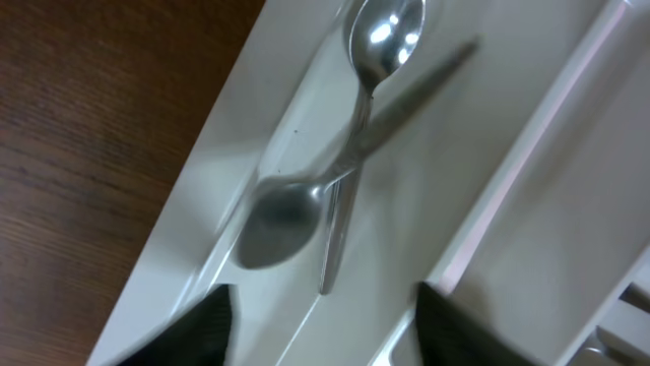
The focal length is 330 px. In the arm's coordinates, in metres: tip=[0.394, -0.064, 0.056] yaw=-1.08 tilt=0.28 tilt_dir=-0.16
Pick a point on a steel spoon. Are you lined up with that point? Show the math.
Steel spoon: pixel (282, 219)
Where the gripper would land: (301, 222)
Offset right in the image ≈ -0.009 m
Offset up in the image ≈ 0.002 m
Image right, in the arm's axes = (cos(yaw), sin(yaw)) = (cos(-1.08), sin(-1.08)) = (0.471, -0.882)
Image up, in the arm's axes = (-sin(yaw), cos(yaw)) = (0.882, 0.471)
Move = offset right × image right + offset up × image up = -0.009 × (0.471, -0.882) + 0.002 × (0.882, 0.471) = (-0.002, 0.009) m
Target = tip + move = (0.394, -0.064) + (-0.002, 0.009) = (0.392, -0.055) m
Distance to move = √((-0.002)² + 0.009²) = 0.009 m
Lined up (within 0.02 m)? 0.009 < 0.02, so yes
